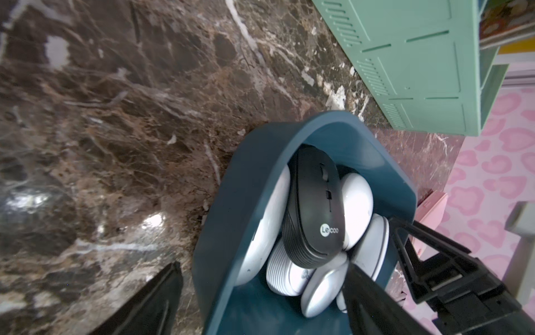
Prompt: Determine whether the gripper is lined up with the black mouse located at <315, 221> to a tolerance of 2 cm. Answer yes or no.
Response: No.

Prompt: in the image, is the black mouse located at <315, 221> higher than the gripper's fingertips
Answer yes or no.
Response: Yes.

